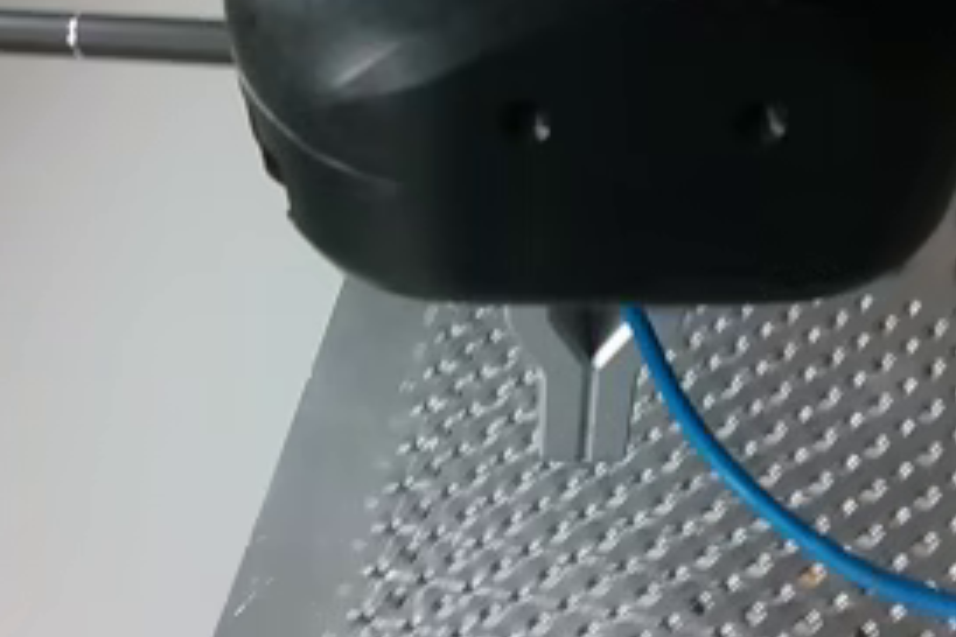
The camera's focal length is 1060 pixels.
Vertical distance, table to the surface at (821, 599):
0.0 inches.
